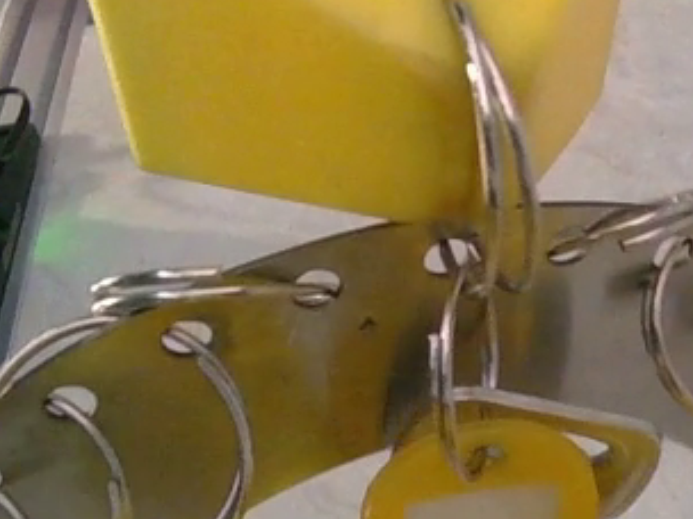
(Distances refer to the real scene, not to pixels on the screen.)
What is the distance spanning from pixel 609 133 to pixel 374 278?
41.6 centimetres

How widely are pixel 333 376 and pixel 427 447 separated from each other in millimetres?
20

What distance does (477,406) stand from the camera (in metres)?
0.09

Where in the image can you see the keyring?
[242,438]

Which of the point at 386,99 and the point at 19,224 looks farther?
the point at 19,224

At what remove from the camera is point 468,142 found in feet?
0.20

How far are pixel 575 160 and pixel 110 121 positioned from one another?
10.83 inches

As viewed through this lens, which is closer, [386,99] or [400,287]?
[386,99]

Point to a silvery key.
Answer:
(632, 445)

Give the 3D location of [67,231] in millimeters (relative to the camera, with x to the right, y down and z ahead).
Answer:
(-142, -15, 483)

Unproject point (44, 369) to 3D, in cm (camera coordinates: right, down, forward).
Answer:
(-3.0, 1.1, 9.5)

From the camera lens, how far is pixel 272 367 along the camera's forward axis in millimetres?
98

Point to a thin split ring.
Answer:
[495, 124]

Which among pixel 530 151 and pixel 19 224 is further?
pixel 19 224

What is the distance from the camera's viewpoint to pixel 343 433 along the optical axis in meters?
0.10

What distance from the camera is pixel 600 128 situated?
0.48 meters

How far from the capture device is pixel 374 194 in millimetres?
70

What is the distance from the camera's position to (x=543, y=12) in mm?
63

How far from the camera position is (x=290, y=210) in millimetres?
468

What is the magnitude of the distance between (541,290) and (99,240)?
0.40 m
